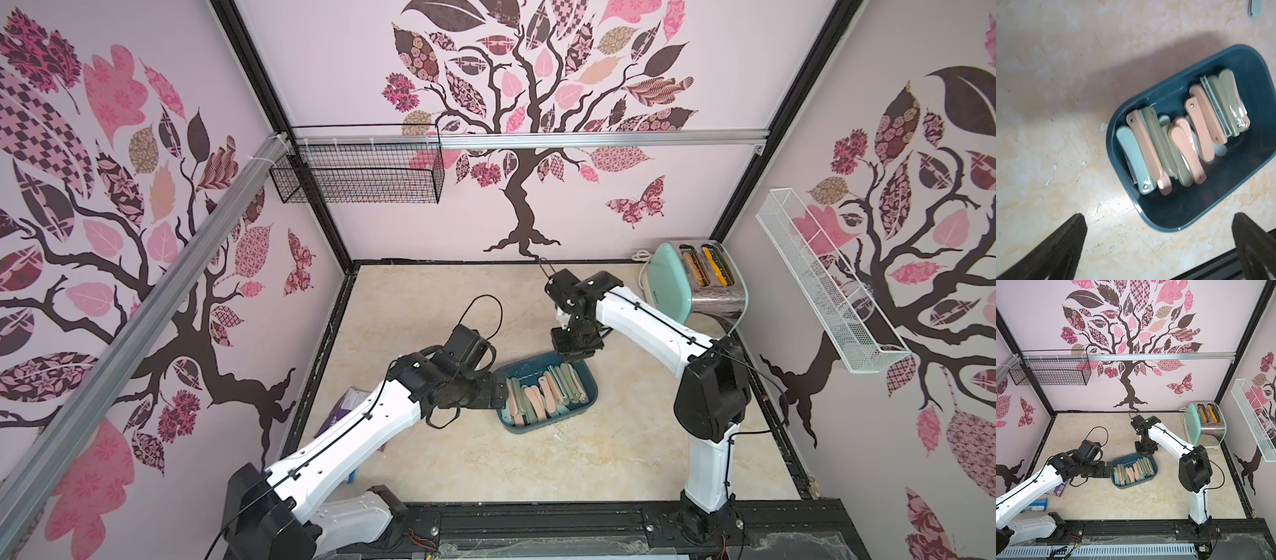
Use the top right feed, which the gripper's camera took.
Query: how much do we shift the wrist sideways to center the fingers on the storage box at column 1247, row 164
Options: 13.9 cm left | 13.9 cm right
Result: 13.9 cm right
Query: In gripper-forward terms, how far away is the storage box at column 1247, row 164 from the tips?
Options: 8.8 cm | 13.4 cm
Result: 13.4 cm
